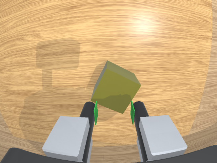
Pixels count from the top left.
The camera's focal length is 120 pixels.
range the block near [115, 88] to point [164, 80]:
9.9 cm.
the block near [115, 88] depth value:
14.6 cm.
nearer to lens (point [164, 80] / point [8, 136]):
Point [164, 80].
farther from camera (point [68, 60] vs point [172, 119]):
Point [172, 119].
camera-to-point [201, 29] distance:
15.5 cm.
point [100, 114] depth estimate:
21.7 cm.
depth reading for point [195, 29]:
15.6 cm.
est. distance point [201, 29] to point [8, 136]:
56.5 cm.
